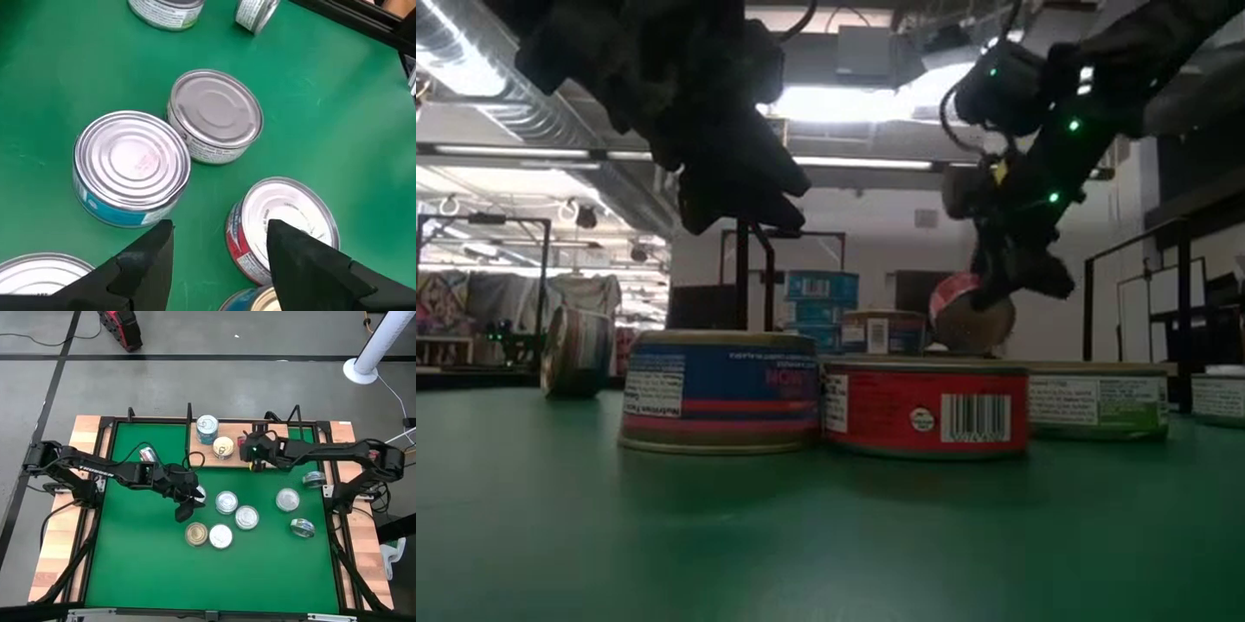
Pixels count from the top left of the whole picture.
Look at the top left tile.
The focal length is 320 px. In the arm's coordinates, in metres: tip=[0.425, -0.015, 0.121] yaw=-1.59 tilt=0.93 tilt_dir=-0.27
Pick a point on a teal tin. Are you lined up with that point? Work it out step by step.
Teal tin: pixel (132, 167)
Spot straight below the gripper: (151, 298)
Offset right in the image ≈ -0.026 m
Offset up in the image ≈ 0.080 m
Image right, in the arm's axes = (cos(yaw), sin(yaw)) = (cos(-1.59), sin(-1.59)) = (-0.019, -1.000)
Image up, in the arm's axes = (-sin(yaw), cos(yaw)) = (1.000, -0.019)
Move = offset right * image right + offset up * image up = -0.026 * (-0.019, -1.000) + 0.080 * (1.000, -0.019) = (0.080, 0.024) m
New position = tip + move = (0.425, -0.015) + (0.080, 0.024) = (0.505, 0.009) m
Length of the move = sqrt(0.080^2 + 0.024^2) = 0.084 m
Lined up (within 0.02 m)? 0.084 >= 0.02, so no
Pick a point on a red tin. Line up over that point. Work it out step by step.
Red tin: pixel (291, 206)
Spot straight below the gripper: (151, 298)
Offset right in the image ≈ 0.099 m
Offset up in the image ≈ 0.068 m
Image right, in the arm's axes = (cos(yaw), sin(yaw)) = (cos(-1.59), sin(-1.59)) = (-0.019, -1.000)
Image up, in the arm's axes = (-sin(yaw), cos(yaw)) = (1.000, -0.019)
Move = offset right * image right + offset up * image up = 0.099 * (-0.019, -1.000) + 0.068 * (1.000, -0.019) = (0.066, -0.100) m
New position = tip + move = (0.425, -0.015) + (0.066, -0.100) = (0.491, -0.115) m
Length of the move = sqrt(0.066^2 + (-0.100)^2) = 0.120 m
Lined up before the move (within 0.02 m)? 0.120 >= 0.02, so no
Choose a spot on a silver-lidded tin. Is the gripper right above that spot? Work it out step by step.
Silver-lidded tin: pixel (215, 107)
Spot straight below the gripper: (151, 298)
Offset right in the image ≈ 0.039 m
Offset up in the image ≈ 0.155 m
Image right, in the arm's axes = (cos(yaw), sin(yaw)) = (cos(-1.59), sin(-1.59)) = (-0.019, -1.000)
Image up, in the arm's axes = (-sin(yaw), cos(yaw)) = (1.000, -0.019)
Move = offset right * image right + offset up * image up = 0.039 * (-0.019, -1.000) + 0.155 * (1.000, -0.019) = (0.154, -0.042) m
New position = tip + move = (0.425, -0.015) + (0.154, -0.042) = (0.579, -0.057) m
Length of the move = sqrt(0.154^2 + (-0.042)^2) = 0.160 m
Lined up (within 0.02 m)? 0.160 >= 0.02, so no
